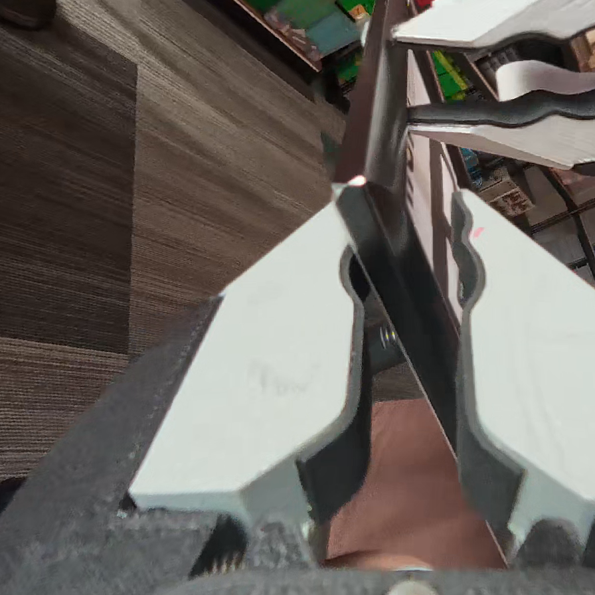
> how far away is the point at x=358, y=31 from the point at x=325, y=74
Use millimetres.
429 millimetres
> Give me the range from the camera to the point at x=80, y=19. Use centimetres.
160.8 centimetres
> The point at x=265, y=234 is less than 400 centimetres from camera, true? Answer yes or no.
yes
